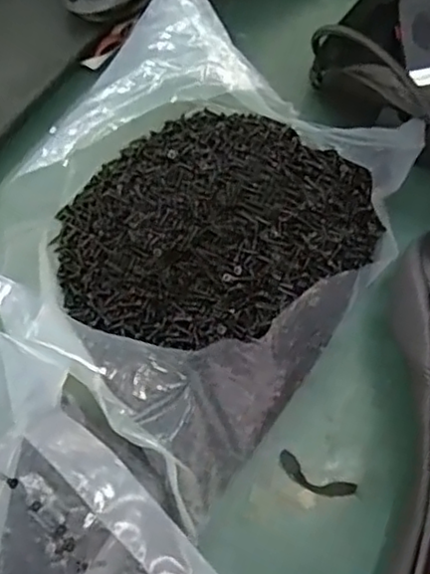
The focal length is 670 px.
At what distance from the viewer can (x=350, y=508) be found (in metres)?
0.38

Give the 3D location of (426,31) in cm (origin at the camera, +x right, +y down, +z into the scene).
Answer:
(13.9, -16.8, 43.9)

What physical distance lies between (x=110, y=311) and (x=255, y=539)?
15.1 centimetres

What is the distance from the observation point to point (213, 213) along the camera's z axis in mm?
419

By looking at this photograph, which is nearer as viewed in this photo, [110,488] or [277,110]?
[110,488]

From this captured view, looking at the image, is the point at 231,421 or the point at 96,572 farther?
the point at 231,421

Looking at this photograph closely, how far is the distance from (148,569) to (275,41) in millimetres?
373

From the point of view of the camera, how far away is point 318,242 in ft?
1.37

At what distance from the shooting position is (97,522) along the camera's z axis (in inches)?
13.41

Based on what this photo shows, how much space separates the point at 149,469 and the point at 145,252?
128mm

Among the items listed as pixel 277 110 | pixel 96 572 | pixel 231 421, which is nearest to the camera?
pixel 96 572

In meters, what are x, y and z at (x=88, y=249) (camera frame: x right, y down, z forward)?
(-0.078, -0.023, 0.414)

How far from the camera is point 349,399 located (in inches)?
15.69

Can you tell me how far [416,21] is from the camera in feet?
1.45

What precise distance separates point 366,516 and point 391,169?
0.722 feet

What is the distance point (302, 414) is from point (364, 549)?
3.14 inches

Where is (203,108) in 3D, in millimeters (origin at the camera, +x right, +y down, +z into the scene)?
(-8, -123, 461)

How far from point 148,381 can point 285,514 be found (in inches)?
4.33

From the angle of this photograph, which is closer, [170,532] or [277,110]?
[170,532]

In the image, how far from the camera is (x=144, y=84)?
38.6 cm

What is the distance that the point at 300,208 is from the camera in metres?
0.42

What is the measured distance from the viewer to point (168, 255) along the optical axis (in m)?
0.41

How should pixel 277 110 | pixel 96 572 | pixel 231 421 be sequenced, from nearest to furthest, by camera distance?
pixel 96 572, pixel 231 421, pixel 277 110
